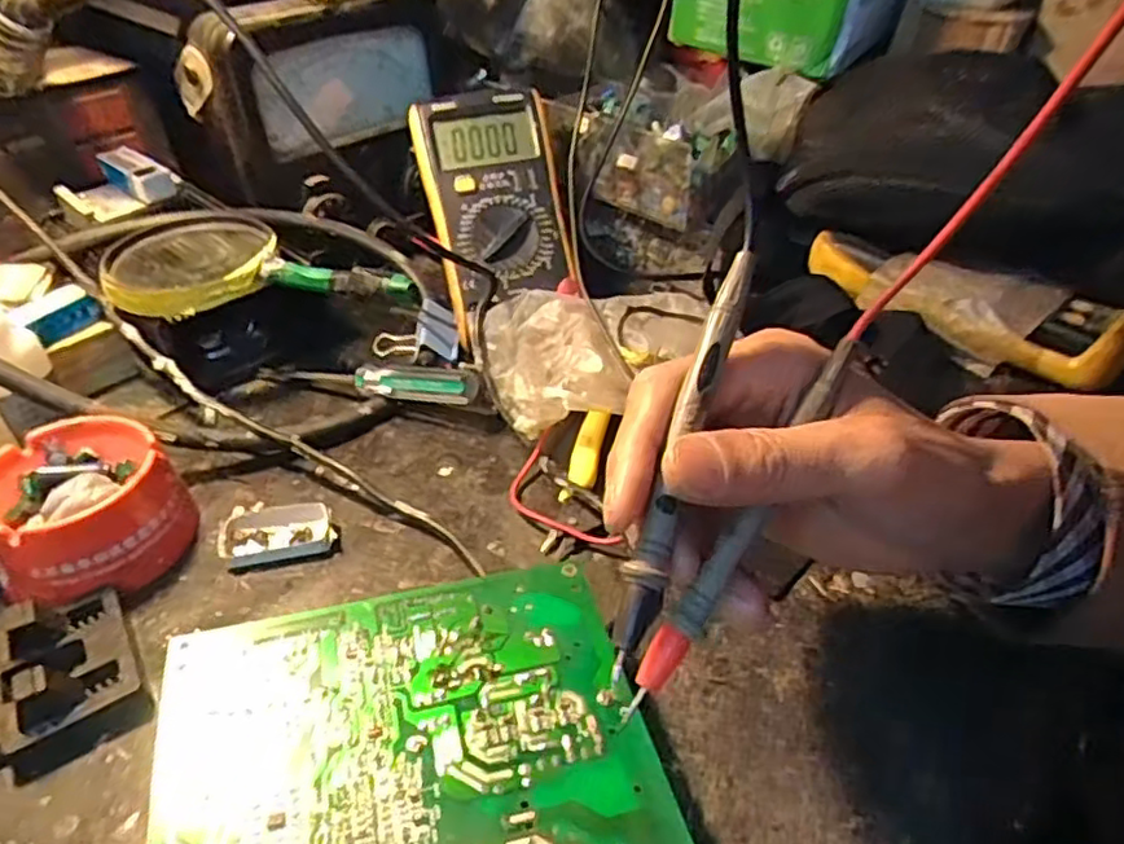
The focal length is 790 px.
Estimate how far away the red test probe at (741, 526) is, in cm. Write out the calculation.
Opposite edges: (854, 355), (621, 725)
Physical span ~ 13.5 cm
Span in the image = sqrt((854 - 621)**2 + (725 - 355)**2) = 437 px
Distance = focal length * physical span / span in the image = 790 * 13.5 / 437 = 24.4 cm
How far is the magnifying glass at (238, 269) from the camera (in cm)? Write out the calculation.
Opposite edges: (113, 305), (405, 275)
Physical span ~ 17.2 cm
Span in the image = sqrt((405 - 113)**2 + (305 - 275)**2) = 294 px
Distance = focal length * physical span / span in the image = 790 * 17.2 / 294 = 46.2 cm
